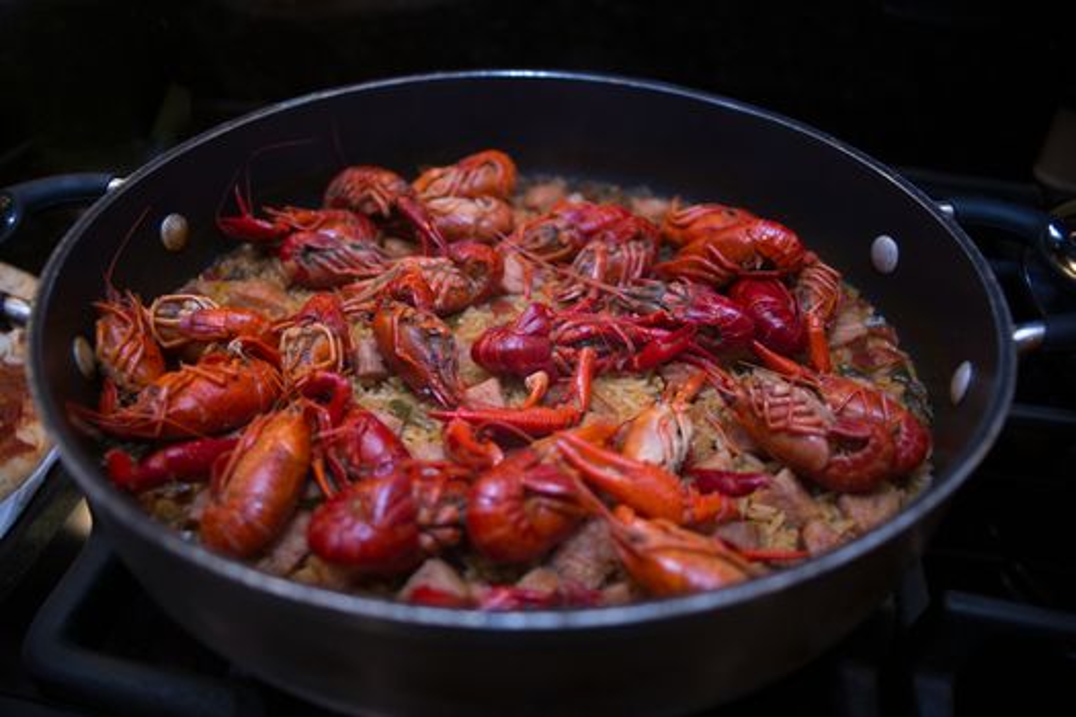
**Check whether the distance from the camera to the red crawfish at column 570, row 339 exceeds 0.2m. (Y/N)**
Y

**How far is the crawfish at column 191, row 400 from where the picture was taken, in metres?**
0.448m

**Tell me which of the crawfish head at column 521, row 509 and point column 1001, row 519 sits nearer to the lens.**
the crawfish head at column 521, row 509

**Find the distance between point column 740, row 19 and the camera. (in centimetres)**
60.1cm

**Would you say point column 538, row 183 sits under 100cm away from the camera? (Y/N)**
Y

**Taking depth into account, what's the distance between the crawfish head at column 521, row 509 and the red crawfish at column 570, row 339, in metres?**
0.105m

